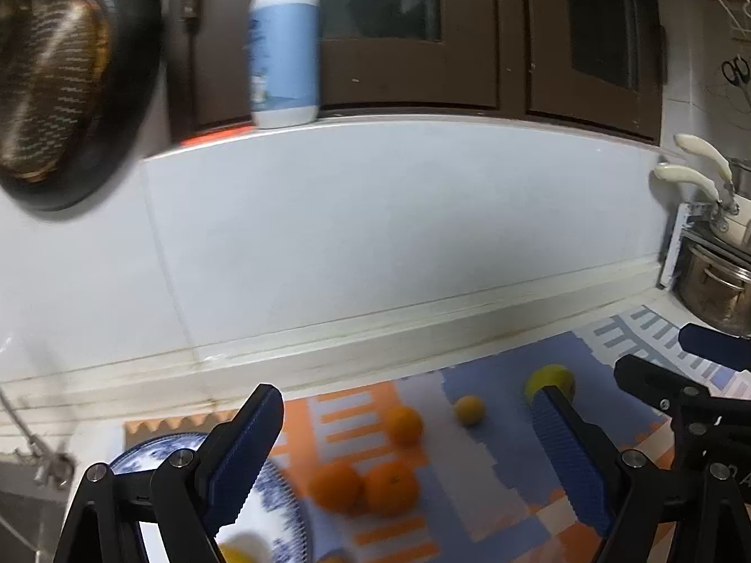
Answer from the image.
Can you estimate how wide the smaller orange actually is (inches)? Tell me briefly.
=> 1.2 inches or so.
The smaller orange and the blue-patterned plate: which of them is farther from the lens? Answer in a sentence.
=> The smaller orange is deeper.
